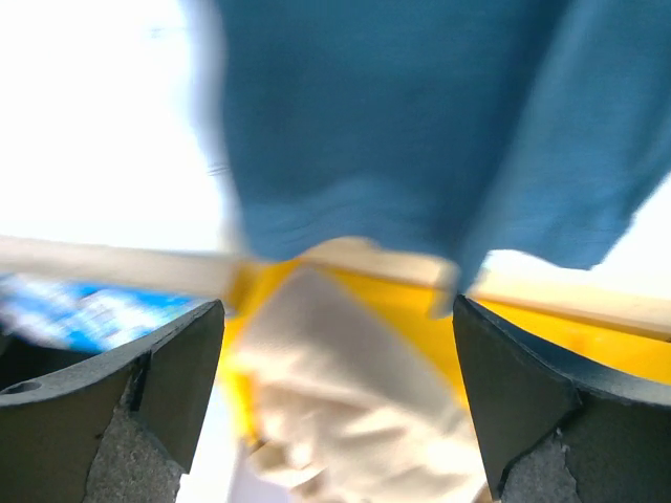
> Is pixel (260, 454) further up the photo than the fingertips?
No.
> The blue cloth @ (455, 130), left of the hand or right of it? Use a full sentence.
The blue cloth @ (455, 130) lies to the gripper's right.
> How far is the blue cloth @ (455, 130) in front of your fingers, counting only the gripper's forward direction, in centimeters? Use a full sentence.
In the gripper's forward direction, the gap from the tips to the blue cloth @ (455, 130) measures 5.0 cm.
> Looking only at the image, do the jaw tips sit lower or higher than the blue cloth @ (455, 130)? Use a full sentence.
The jaw tips are lower in the image.
